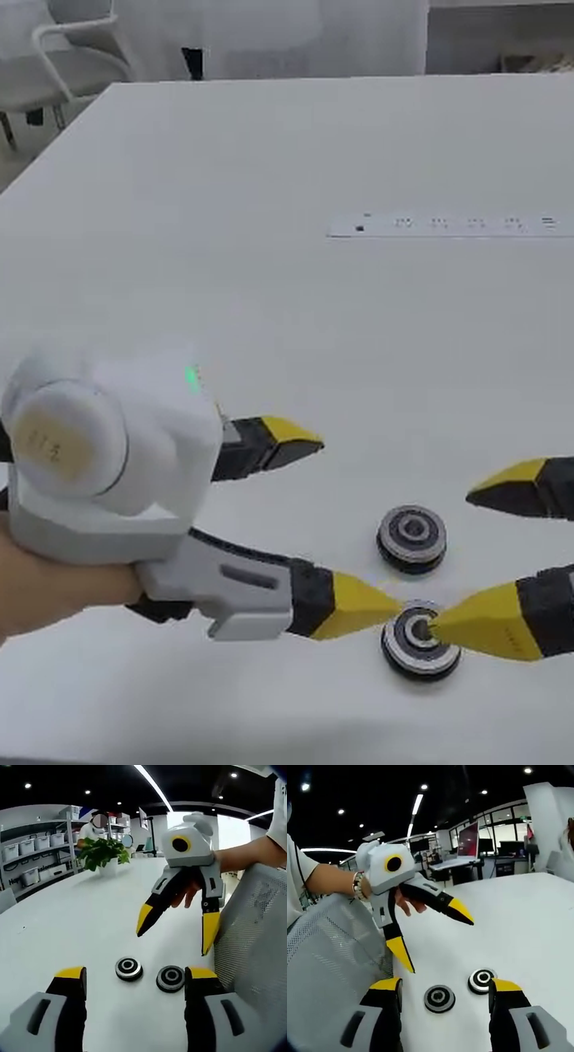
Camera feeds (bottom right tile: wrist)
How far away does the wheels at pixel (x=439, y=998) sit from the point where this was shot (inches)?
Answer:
6 inches
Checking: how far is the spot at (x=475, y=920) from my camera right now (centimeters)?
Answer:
31 centimeters
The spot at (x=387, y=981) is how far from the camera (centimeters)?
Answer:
9 centimeters
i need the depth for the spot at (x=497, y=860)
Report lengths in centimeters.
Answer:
177 centimeters
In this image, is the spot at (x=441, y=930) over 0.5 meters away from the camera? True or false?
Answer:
false
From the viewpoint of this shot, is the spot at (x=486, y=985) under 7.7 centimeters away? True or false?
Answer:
false
